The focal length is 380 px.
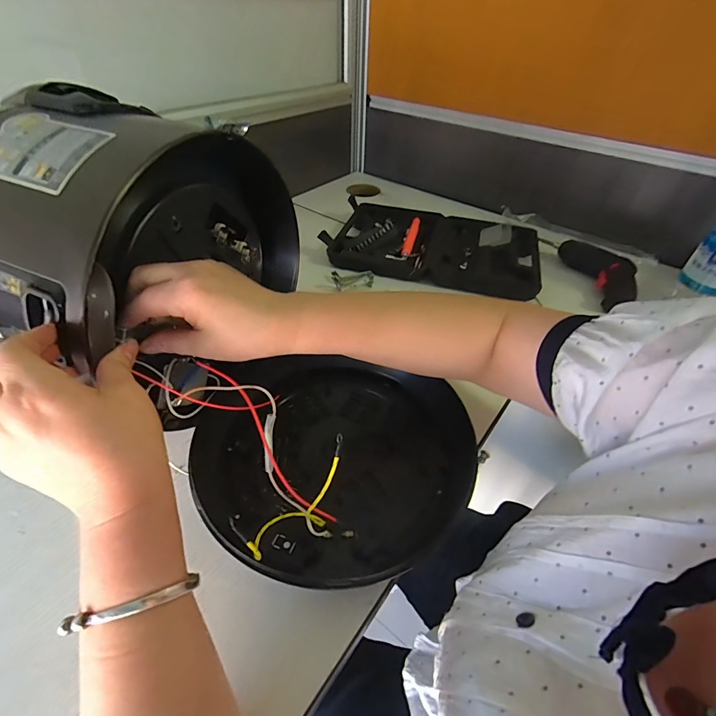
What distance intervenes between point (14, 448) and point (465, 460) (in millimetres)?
330

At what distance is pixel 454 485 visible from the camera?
0.350 m

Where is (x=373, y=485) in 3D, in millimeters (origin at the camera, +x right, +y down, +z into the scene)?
(15, 120, 353)

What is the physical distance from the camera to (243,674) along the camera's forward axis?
0.837ft

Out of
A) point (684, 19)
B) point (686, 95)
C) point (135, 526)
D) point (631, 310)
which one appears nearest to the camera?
point (135, 526)

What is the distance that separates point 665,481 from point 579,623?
0.092 m

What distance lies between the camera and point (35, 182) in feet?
0.787

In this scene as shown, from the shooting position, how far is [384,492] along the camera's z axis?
0.349 m

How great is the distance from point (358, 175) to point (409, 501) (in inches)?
32.83

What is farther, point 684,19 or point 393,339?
point 684,19

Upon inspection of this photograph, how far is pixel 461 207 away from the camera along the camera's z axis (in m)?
0.825

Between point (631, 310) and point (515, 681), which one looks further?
point (631, 310)

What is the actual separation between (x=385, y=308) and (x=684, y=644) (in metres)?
0.252

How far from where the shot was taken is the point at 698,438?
209 millimetres

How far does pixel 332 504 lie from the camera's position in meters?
0.334

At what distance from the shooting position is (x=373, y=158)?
904 millimetres

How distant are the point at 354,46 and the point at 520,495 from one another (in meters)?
1.041

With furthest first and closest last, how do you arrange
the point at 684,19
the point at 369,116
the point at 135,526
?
the point at 369,116 > the point at 684,19 > the point at 135,526

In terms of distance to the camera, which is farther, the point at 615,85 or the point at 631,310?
the point at 615,85

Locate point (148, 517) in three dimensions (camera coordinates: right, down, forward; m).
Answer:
(-0.112, 0.085, 0.201)

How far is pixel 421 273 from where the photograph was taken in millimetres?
593

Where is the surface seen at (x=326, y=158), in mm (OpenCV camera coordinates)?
(-73, -461, 869)

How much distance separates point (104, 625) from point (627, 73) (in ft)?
3.353
